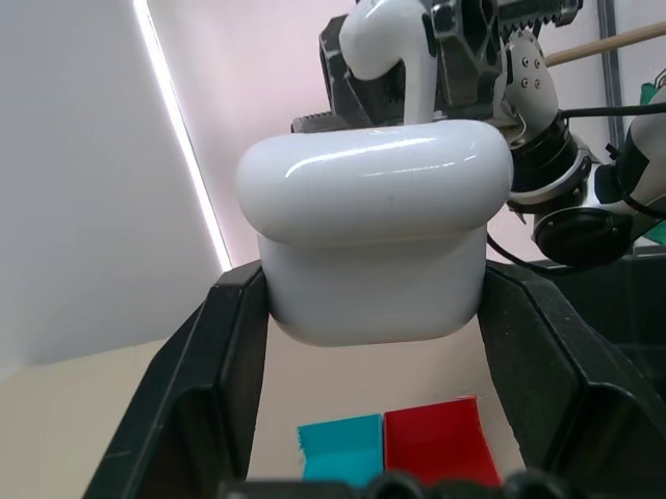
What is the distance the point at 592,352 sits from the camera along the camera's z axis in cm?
6.2

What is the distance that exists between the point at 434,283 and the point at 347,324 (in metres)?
0.021

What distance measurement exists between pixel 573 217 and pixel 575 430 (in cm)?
29.6

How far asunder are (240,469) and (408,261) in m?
0.050

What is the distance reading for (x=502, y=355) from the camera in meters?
0.083

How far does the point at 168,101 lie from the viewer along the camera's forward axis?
0.906m

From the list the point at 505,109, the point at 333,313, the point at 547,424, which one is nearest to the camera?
the point at 547,424

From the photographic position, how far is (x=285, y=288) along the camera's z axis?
3.53 inches

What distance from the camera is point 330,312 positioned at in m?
0.091

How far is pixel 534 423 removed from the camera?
70mm

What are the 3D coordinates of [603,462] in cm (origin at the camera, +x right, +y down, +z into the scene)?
(4.2, 3.2, 6.2)

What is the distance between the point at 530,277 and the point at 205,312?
62 millimetres

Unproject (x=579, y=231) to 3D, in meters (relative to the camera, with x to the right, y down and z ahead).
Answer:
(0.192, -0.016, 0.314)

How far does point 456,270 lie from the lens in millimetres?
85

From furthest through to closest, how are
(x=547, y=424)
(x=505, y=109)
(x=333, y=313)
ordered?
1. (x=505, y=109)
2. (x=333, y=313)
3. (x=547, y=424)

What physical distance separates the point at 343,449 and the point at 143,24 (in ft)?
3.130

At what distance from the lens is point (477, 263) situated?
0.279 feet

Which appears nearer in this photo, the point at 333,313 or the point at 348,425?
the point at 333,313

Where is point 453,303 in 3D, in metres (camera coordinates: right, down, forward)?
(0.026, 0.011, 0.088)

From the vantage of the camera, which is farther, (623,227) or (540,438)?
(623,227)

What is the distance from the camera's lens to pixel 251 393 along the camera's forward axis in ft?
0.252

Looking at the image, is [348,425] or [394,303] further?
[348,425]

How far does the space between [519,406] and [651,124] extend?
0.291 metres
